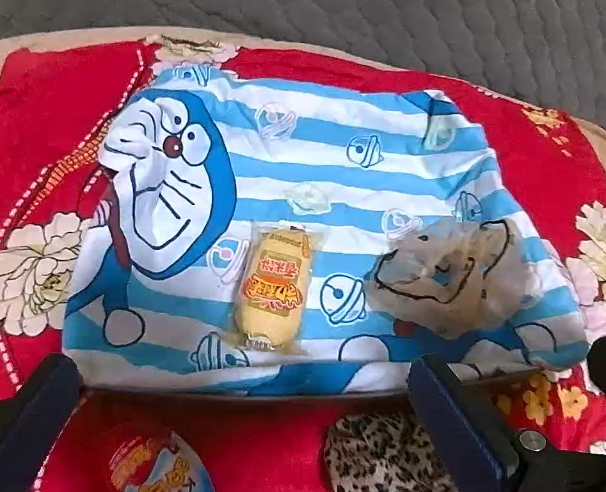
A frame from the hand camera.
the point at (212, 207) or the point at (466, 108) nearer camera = The point at (212, 207)
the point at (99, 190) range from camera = 26.5 centimeters
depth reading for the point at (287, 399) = 19.9 centimeters
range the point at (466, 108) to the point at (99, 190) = 41.5 centimeters
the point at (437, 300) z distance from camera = 24.1 centimeters
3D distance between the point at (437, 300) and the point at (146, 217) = 20.3 centimeters
